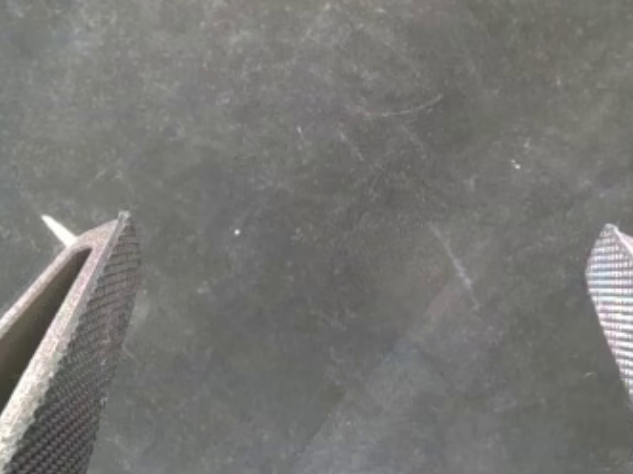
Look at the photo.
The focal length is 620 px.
[request] Along the viewing direction, how far away is the surface at 549,413?
Options: 211 millimetres | 435 millimetres | 898 millimetres
[reply] 211 millimetres
[request] Give me the range from the camera to the surface at 446,77.
Options: 239 millimetres | 144 millimetres | 396 millimetres
[reply] 239 millimetres
[request] Estimate the camera's range to the surface at 576,243.
Options: 220 millimetres | 919 millimetres | 108 millimetres | 450 millimetres
[reply] 220 millimetres
[request] The surface at 64,360 vs the surface at 559,436: is the first one nearer the camera?
Options: No | Yes
[reply] Yes
[request] depth from camera for the surface at 484,249
Options: 225 millimetres | 112 millimetres
[reply] 225 millimetres
[request] Camera-to-surface at 582,337 range?
Options: 214 millimetres | 104 millimetres
[reply] 214 millimetres
